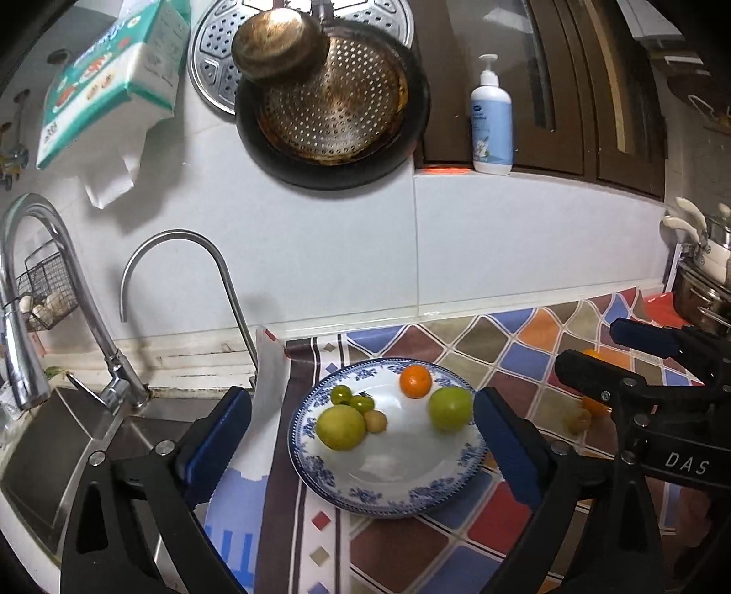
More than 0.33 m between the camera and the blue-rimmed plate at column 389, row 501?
no

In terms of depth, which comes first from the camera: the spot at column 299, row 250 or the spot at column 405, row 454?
the spot at column 405, row 454

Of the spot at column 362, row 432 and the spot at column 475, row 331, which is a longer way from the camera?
the spot at column 475, row 331

